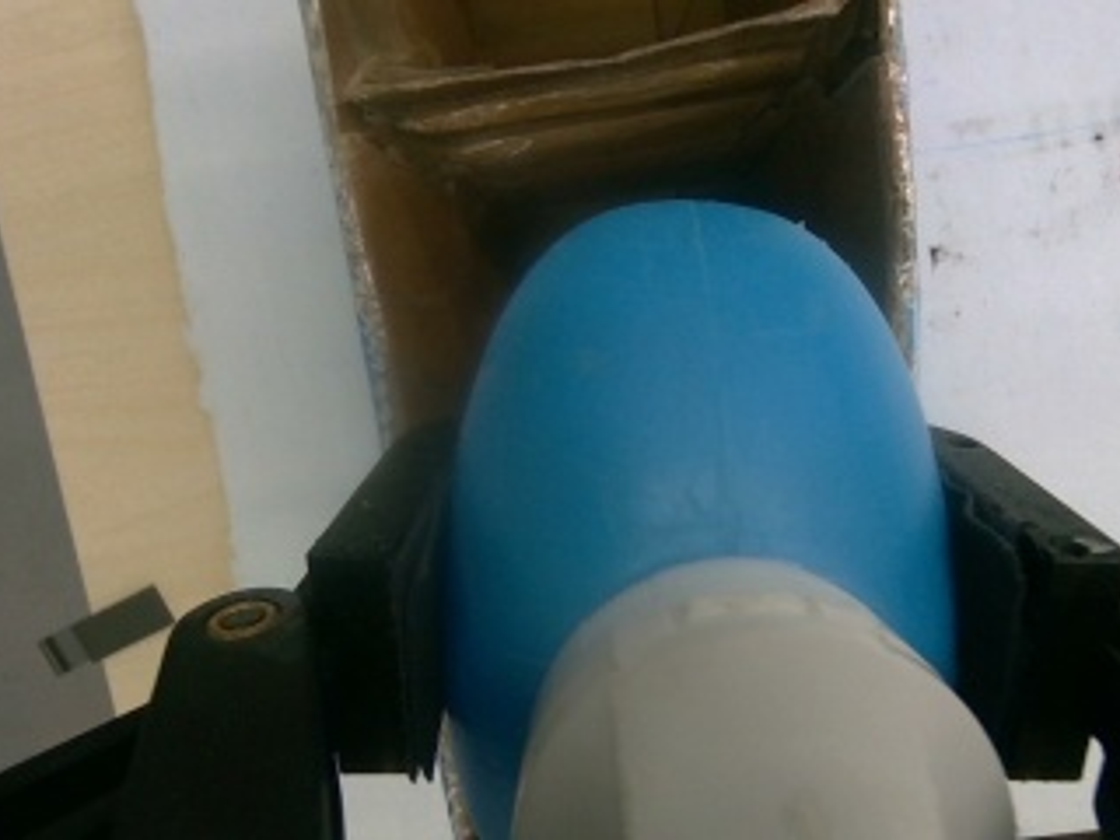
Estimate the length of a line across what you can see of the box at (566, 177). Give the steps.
Real span ~ 10.3 cm
Edge pixels: (344, 218), (905, 117)
Span in pixels = sqrt((905 - 344)**2 + (218 - 117)**2) = 570 px
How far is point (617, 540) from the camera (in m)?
0.07
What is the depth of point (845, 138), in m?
0.15
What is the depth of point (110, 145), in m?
0.31
